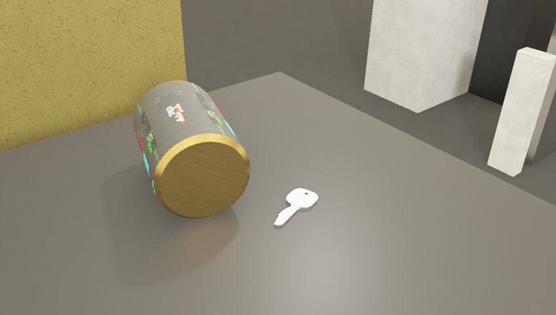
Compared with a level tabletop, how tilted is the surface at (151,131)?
52°.
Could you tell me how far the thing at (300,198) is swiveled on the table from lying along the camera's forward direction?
32°.
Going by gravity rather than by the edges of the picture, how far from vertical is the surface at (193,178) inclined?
0°.
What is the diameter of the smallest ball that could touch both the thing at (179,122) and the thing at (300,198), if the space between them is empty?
0.032 m.
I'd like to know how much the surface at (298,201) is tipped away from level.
0°.
